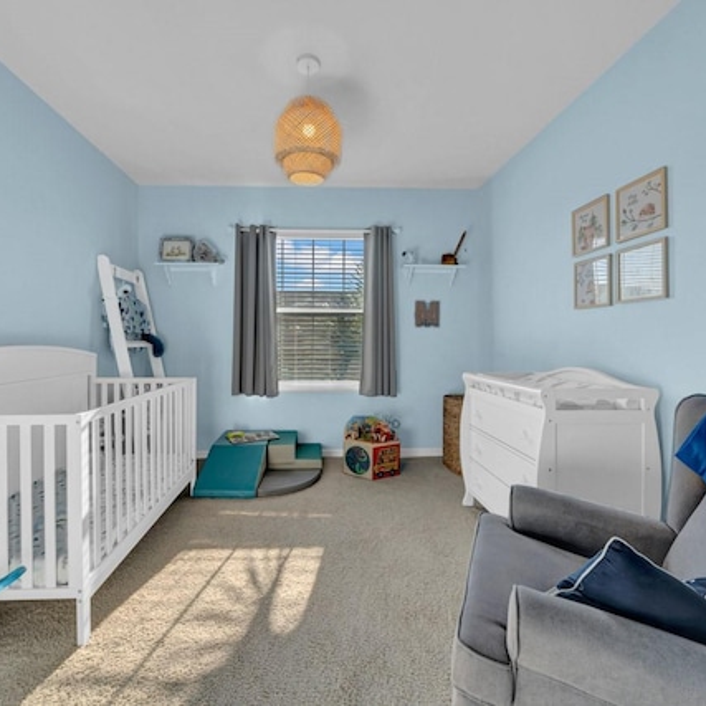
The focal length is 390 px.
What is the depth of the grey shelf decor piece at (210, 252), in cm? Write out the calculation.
Opposite edges: (192, 258), (224, 259)
Physical span ≈ 25.8 cm
Apparent span = √((224 - 192)² + (259 - 258)²) = 32 px
Depth = focal length · physical span / apparent span = 390 · 25.8 / 32 = 314.4 cm
